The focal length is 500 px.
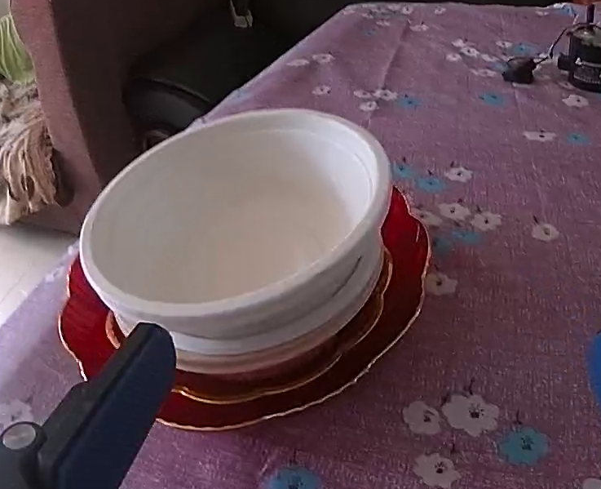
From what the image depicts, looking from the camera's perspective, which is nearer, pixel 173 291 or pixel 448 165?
pixel 173 291

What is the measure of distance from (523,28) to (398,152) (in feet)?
1.151

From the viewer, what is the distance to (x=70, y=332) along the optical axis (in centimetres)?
24.3

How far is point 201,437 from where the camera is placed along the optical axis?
234 mm

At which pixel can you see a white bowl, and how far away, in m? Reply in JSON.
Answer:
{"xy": [237, 218], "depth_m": 0.286}

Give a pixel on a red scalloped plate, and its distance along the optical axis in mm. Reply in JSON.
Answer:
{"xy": [384, 332], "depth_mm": 221}

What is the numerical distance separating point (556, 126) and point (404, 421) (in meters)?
0.310

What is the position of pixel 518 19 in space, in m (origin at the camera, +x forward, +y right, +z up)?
(0.606, 0.302, 0.316)

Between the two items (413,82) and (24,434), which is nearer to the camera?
(24,434)

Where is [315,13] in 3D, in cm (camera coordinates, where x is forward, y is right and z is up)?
(152.2, 3.1, 75.1)

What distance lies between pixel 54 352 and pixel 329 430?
17.7 centimetres

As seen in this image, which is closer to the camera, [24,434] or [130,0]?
[24,434]

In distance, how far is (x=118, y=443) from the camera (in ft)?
0.286

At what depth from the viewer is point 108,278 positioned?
8.54 inches

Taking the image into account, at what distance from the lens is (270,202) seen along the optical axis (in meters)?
0.288

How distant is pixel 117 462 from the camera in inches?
3.37

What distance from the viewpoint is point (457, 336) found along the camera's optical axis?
0.259 m

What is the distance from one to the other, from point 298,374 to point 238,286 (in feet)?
0.201

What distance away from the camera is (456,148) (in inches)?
15.09
